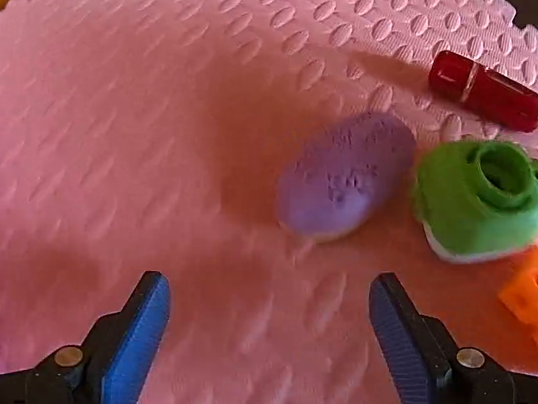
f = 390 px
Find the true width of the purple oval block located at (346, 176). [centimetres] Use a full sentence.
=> The purple oval block located at (346, 176) is roughly 4 centimetres across.
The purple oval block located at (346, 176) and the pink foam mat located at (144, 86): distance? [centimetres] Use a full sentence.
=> The distance of the purple oval block located at (346, 176) from the pink foam mat located at (144, 86) is about 14 centimetres.
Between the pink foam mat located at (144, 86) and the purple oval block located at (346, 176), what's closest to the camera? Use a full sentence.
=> The pink foam mat located at (144, 86) and the purple oval block located at (346, 176) differ in depth, and the closer of them is the purple oval block.
